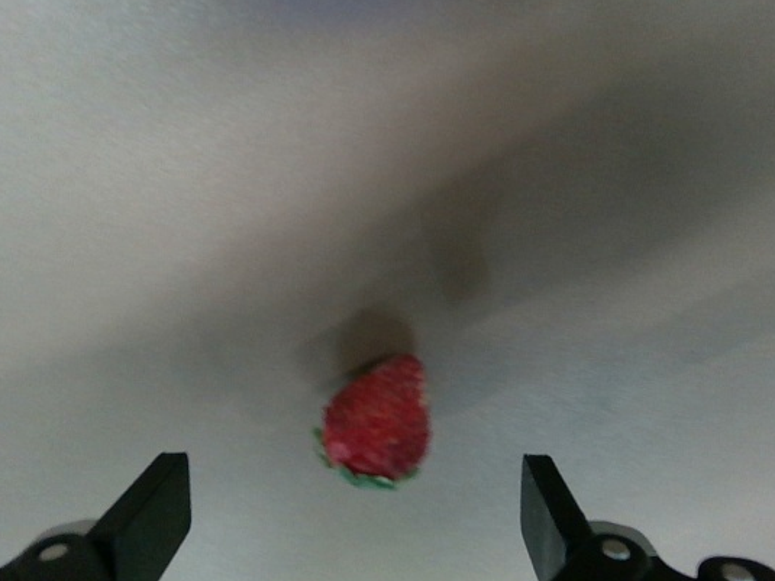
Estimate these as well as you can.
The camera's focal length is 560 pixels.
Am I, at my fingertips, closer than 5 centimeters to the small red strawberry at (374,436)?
Yes.
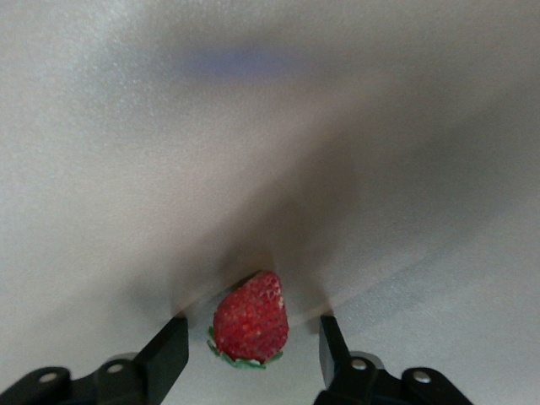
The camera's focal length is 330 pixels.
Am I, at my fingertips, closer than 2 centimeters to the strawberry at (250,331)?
No.
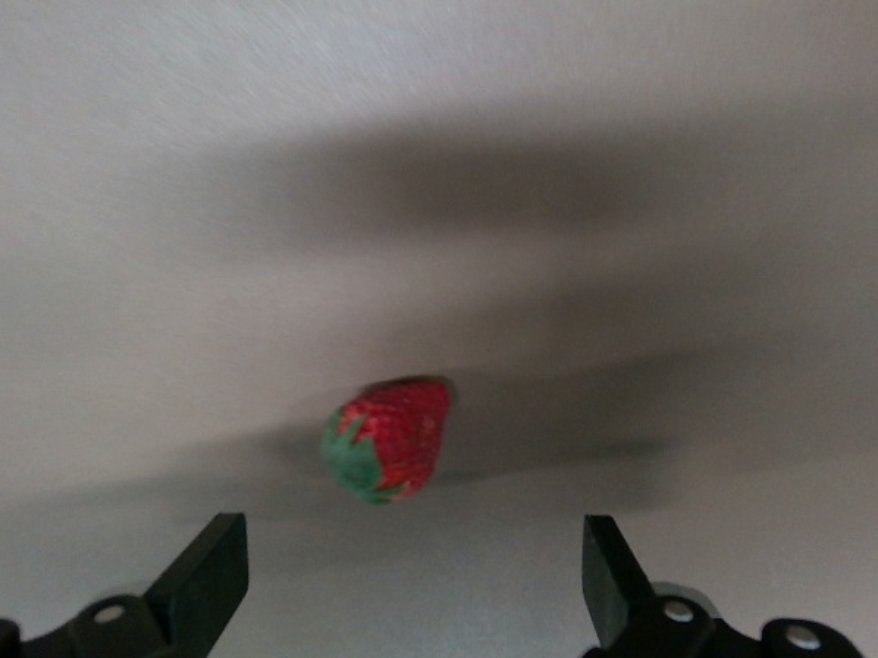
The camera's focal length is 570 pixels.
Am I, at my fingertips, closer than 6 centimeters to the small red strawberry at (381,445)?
Yes.
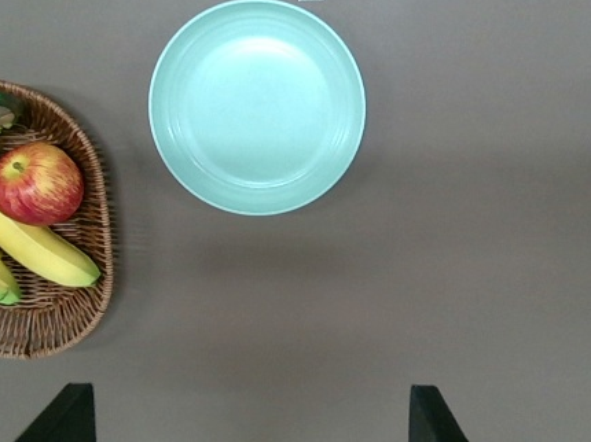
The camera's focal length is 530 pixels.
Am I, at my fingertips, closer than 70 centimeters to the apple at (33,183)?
Yes.
